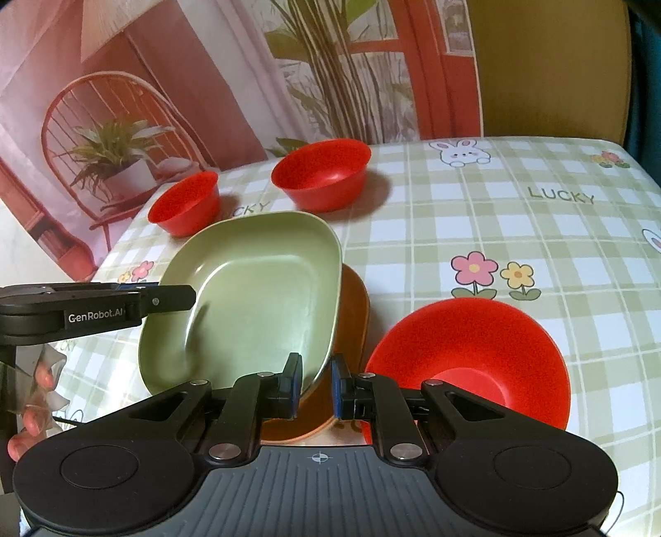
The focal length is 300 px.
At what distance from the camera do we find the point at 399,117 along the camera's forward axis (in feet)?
1.450

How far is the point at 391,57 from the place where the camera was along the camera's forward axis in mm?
353

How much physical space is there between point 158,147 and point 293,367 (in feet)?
2.051

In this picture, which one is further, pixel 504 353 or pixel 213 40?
pixel 213 40

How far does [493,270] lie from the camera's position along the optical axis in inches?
9.50

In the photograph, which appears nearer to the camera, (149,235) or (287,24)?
(287,24)

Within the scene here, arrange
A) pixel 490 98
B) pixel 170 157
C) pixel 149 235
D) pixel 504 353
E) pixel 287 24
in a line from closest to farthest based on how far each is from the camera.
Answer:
pixel 504 353, pixel 287 24, pixel 490 98, pixel 149 235, pixel 170 157

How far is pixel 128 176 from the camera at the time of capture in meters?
0.599

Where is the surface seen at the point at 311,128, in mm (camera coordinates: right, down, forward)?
(-10, -283, 498)

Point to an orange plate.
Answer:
(351, 322)

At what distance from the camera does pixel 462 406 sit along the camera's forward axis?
0.245 ft

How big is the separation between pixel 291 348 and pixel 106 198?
758 millimetres

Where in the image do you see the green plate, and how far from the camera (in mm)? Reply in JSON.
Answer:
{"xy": [248, 302], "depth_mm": 206}

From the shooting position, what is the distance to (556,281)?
21.1cm

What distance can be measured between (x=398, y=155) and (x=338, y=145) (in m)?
0.095

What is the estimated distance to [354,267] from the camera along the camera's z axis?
0.293m

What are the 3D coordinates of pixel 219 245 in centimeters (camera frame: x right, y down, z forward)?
(-7.4, -3.3, 22.6)

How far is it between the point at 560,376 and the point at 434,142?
0.398 meters

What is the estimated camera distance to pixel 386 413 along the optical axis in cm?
7.2
